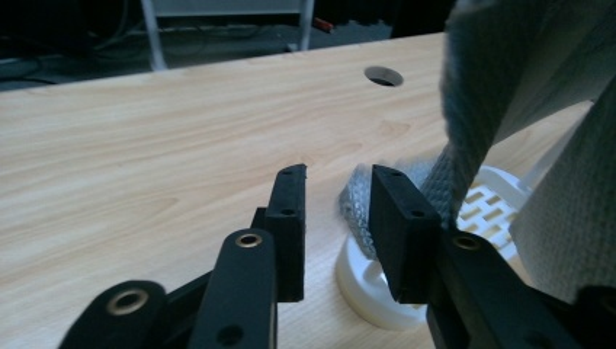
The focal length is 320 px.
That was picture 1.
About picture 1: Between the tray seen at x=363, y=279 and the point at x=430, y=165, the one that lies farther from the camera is the point at x=430, y=165.
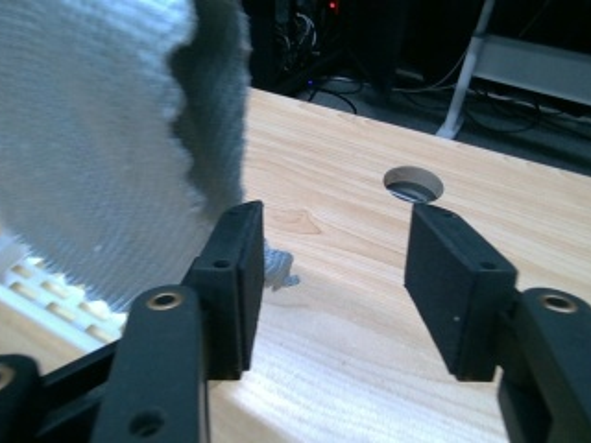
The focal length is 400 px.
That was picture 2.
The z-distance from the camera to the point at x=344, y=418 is 195 mm.
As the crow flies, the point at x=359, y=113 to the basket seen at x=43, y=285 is 1576 mm.
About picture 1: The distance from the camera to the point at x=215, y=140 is 263 mm.
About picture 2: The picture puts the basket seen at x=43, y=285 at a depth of 237 mm.
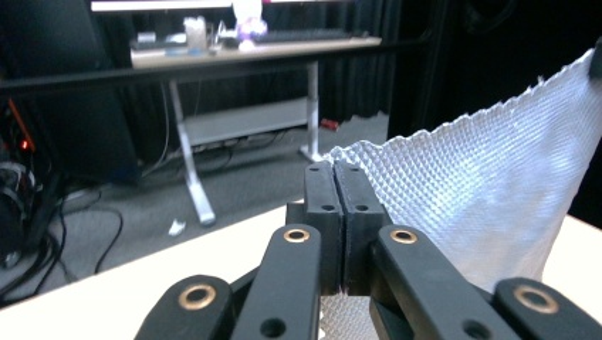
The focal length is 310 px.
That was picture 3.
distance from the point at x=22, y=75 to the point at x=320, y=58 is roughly 1300 mm
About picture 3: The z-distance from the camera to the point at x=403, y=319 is 64 mm.
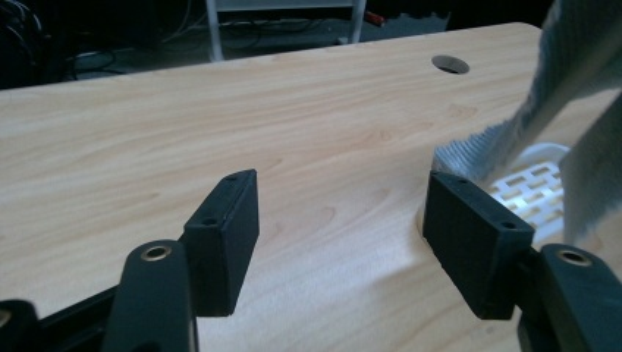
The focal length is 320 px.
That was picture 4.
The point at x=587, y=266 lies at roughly 60 mm from the camera.
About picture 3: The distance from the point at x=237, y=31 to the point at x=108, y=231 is 1063 mm.
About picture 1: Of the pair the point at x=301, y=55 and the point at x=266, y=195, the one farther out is the point at x=301, y=55.
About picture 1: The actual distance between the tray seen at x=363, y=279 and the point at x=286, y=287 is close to 98 mm.
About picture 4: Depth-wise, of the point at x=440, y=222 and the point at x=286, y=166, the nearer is the point at x=440, y=222.
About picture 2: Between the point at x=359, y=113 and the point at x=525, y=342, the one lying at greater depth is the point at x=359, y=113.
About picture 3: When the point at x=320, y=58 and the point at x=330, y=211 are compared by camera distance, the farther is the point at x=320, y=58.
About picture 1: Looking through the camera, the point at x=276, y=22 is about 1934 mm away.
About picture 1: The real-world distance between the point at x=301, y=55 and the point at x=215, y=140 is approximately 188 mm.
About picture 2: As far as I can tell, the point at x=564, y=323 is 63 mm from the camera.
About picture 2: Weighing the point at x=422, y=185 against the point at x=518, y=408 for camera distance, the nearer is the point at x=518, y=408.
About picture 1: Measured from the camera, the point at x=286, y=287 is 79 mm away.
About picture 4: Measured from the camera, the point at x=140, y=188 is 234 mm away.
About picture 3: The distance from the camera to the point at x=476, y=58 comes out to 1243 mm.
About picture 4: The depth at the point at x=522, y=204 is 240 mm.
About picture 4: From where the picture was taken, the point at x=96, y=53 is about 1510 mm away.
